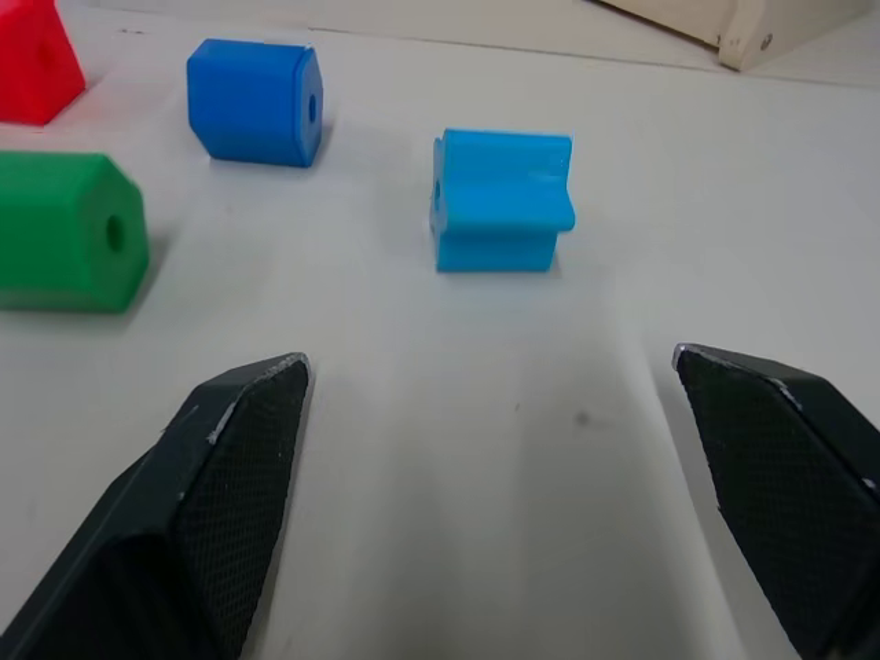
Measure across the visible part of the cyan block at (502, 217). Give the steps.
Physical size: about 3.3 cm
Edge pixels: (502, 132), (502, 270)
Size in the image = 270 - 132 = 138 px
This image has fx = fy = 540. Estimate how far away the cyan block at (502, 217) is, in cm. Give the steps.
Distance = focal length * physical size / size in the image = 540 * 3.3 / 138 = 12.9 cm
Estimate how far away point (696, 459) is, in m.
0.102
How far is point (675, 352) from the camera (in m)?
0.104
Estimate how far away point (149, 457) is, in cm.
6.3
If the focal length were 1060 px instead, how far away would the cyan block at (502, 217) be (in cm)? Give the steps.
Distance = focal length * physical size / size in the image = 1060 * 3.3 / 138 = 25.3 cm
